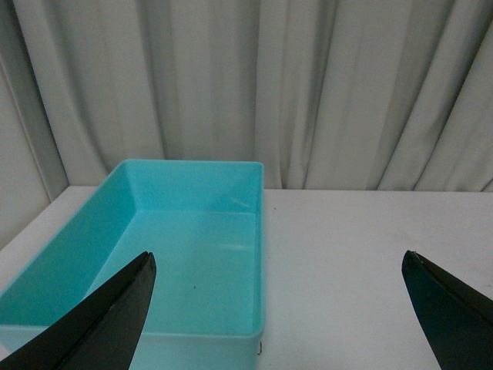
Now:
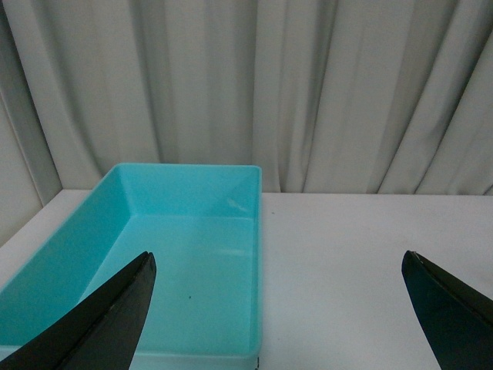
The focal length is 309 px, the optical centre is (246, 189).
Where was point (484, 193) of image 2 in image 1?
[481, 189]
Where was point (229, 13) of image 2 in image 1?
[232, 14]
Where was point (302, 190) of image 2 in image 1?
[303, 187]
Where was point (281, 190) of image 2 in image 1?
[282, 187]
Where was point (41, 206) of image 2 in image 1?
[48, 202]
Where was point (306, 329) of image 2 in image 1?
[307, 318]
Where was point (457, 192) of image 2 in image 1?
[455, 188]
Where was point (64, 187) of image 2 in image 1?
[71, 184]
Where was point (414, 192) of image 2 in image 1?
[413, 188]
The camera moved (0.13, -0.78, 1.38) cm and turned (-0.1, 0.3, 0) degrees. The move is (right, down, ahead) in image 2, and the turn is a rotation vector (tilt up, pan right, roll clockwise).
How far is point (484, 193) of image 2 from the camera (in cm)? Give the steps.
Same point in image 1: (481, 189)
Lens distortion: small
Corrected for the turn = (481, 189) rotated by (0.1, -0.3, 0) degrees = (478, 188)
Parallax in x = 478 − 484 = -6 px, too small to triangulate
Depth ≈ 63.2 cm
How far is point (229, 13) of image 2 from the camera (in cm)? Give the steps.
Same point in image 1: (232, 14)
Lens distortion: small
Corrected for the turn = (232, 14) rotated by (0.1, -0.3, 0) degrees = (230, 13)
Parallax in x = 230 − 229 = 1 px, too small to triangulate
Depth ≈ 45.0 cm
